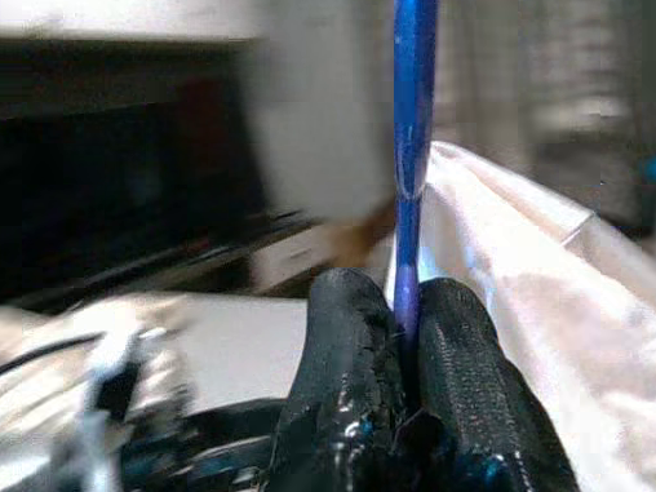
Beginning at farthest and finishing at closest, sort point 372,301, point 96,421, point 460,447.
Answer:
1. point 96,421
2. point 372,301
3. point 460,447

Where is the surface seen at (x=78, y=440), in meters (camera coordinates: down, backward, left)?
(0.108, -0.298, 0.138)

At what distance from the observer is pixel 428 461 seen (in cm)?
6.3

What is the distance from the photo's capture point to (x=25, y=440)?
310mm

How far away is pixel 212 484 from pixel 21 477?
0.101 m

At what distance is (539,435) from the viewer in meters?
0.060

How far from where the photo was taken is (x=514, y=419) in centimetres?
6.0

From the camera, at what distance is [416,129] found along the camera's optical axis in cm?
7.3

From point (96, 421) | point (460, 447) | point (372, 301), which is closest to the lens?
point (460, 447)

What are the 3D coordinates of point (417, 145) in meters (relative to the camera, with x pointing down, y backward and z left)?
(-0.014, -0.074, -0.013)

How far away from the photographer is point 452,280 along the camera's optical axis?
89 millimetres

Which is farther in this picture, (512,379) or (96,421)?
(96,421)

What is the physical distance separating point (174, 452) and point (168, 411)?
25 millimetres

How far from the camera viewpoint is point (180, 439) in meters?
0.301

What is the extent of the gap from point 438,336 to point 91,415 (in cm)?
27.5

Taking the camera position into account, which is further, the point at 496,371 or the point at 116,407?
the point at 116,407

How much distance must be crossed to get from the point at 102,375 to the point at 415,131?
275mm

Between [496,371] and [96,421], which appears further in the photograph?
[96,421]

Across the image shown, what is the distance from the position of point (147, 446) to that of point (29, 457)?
66 mm

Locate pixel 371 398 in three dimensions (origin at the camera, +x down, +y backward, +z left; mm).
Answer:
(18, -62, -5)

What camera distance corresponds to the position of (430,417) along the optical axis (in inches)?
2.48

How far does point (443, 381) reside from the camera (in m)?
0.066

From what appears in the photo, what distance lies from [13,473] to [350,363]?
0.303 metres
